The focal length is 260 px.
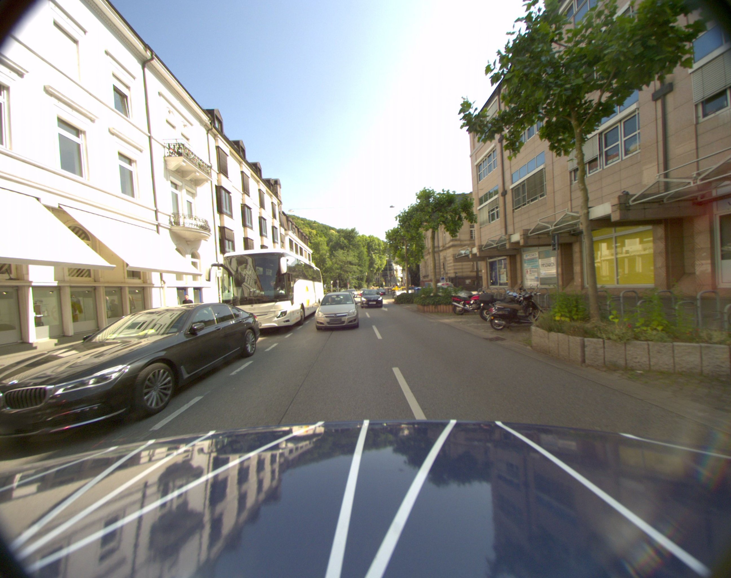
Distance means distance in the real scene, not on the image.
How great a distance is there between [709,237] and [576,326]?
916 centimetres

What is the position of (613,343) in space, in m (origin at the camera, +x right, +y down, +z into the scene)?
(4.28, 0.89, 4.46)

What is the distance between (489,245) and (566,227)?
24.9 ft

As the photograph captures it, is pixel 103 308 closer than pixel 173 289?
Yes

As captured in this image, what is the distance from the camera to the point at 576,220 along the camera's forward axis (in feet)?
40.1

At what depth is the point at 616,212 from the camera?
941 cm

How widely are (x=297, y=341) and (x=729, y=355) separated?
9.13m

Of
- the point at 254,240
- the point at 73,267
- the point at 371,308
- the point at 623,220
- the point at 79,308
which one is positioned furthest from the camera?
the point at 254,240

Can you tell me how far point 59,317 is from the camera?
365 inches

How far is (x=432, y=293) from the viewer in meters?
15.7

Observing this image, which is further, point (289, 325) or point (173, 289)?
point (173, 289)

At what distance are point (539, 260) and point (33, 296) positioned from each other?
25.8 metres

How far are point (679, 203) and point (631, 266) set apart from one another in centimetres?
507

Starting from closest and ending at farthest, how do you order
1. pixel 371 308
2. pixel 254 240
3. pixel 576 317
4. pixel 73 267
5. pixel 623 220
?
pixel 576 317
pixel 73 267
pixel 623 220
pixel 371 308
pixel 254 240

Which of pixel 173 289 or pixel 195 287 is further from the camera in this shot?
pixel 195 287

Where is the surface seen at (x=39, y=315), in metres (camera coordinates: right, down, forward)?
(-11.62, 0.82, 9.10)

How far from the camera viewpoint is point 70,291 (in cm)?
973

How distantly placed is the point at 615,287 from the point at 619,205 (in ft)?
19.5

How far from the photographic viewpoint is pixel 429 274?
4521cm

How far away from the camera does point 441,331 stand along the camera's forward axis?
935 centimetres

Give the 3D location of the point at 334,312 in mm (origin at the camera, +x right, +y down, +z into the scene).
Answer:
(-1231, 778, 9883)

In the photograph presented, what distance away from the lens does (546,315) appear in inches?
232

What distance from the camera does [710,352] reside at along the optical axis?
12.3 feet
